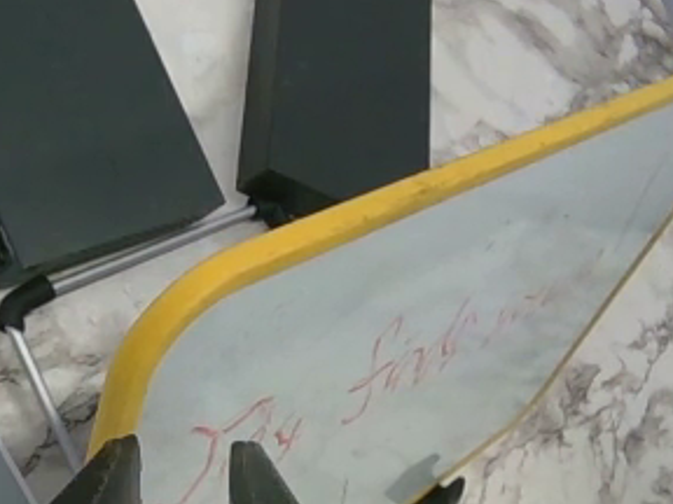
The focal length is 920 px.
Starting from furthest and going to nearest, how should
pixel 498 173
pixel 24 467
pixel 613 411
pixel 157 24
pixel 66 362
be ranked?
pixel 613 411 > pixel 157 24 > pixel 66 362 > pixel 24 467 > pixel 498 173

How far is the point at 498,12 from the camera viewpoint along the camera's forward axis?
0.619 m

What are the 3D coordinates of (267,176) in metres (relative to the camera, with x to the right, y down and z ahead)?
(-0.031, -0.033, 0.407)

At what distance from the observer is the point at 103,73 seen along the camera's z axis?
0.360m

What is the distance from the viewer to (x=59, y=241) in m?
0.324

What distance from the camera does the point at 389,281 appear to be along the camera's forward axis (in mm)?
198

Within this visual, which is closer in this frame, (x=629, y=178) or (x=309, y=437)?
(x=309, y=437)

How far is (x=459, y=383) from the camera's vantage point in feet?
1.021

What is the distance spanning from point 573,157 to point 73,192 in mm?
182

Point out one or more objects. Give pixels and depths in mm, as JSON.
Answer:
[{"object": "whiteboard", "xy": [522, 243], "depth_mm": 256}]

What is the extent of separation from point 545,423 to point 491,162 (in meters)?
0.346

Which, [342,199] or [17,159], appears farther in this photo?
[342,199]

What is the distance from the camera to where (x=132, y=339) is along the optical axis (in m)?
0.142

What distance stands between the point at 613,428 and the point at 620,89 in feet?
0.864

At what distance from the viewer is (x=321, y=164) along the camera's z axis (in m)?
0.425

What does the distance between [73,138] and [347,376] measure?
174mm

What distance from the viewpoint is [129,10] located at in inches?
14.91

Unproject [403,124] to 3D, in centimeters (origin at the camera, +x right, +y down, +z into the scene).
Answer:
(3.2, -6.3, 47.4)
